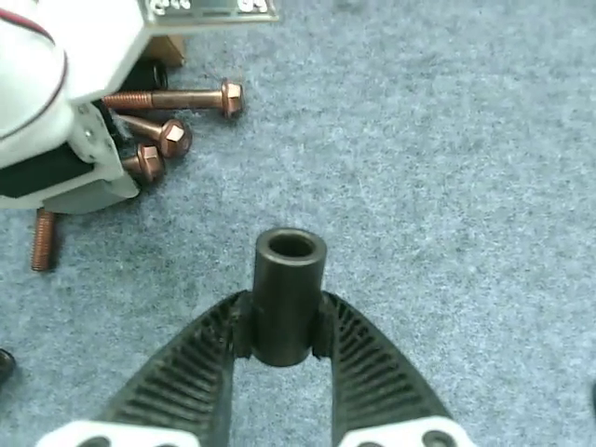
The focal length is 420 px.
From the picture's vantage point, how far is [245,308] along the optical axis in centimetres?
11.5

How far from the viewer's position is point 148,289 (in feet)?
0.714

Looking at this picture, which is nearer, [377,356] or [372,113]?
[377,356]

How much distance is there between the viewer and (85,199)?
0.191m

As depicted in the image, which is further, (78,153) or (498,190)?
(498,190)

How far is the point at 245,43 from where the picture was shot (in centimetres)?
22.8

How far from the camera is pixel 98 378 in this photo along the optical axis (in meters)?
0.215

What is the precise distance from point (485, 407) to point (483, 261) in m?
0.073

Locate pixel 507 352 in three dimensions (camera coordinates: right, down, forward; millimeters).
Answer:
(100, 65, 212)

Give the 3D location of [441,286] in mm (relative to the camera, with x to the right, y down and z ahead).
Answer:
(68, 32, 215)

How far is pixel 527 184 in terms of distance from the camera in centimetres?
21.9

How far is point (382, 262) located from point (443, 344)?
2.01 inches

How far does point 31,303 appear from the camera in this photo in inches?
8.59

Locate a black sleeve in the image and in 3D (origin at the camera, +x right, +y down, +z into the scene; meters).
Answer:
[290,270], at (-0.005, 0.011, 0.103)

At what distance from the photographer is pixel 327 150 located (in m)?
0.222

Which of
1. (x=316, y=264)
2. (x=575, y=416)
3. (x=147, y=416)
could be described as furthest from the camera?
(x=575, y=416)

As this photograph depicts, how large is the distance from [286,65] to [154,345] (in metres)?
0.162

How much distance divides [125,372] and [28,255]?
7.9cm
